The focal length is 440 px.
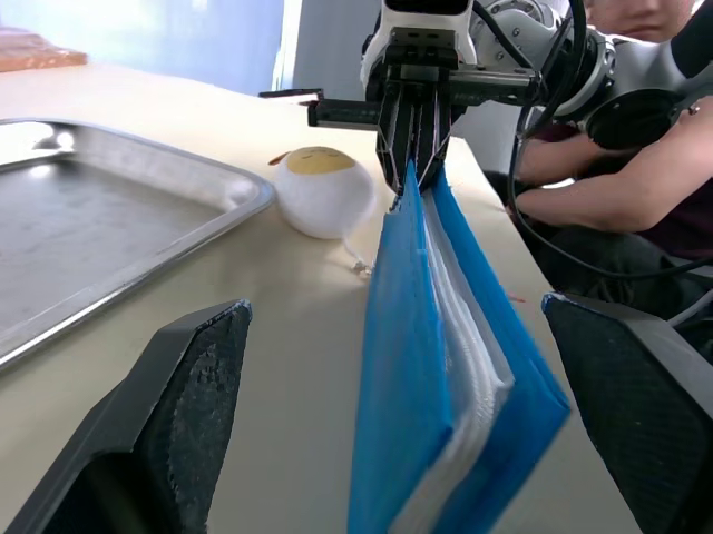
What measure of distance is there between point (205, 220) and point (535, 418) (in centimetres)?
25.0

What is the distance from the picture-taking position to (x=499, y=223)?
391 millimetres

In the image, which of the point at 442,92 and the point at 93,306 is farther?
the point at 442,92

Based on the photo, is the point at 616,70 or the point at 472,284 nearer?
the point at 472,284

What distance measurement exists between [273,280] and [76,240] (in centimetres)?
11.1

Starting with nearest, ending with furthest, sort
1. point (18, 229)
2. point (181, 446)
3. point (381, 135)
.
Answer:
point (181, 446)
point (381, 135)
point (18, 229)

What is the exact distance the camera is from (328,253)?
0.270m

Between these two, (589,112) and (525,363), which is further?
(589,112)

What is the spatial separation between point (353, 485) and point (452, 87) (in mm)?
183

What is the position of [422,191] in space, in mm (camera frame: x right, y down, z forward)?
(27, -30, 180)

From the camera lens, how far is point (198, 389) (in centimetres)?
7.2

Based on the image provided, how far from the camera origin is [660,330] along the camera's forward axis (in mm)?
72

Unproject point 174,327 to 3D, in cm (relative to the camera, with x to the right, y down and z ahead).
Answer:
(-3.2, 1.1, 7.6)

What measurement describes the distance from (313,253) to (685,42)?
11.25 inches

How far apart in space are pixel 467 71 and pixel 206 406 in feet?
0.667

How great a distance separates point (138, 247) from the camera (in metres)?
0.243

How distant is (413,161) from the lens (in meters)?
0.188

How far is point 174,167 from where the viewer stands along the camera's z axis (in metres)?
0.320

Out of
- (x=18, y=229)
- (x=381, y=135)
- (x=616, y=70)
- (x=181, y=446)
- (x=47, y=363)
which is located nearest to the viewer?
(x=181, y=446)

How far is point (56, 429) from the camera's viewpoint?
0.137m

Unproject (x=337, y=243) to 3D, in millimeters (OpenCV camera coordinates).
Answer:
(-13, -14, 284)

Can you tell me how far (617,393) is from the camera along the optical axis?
74 millimetres
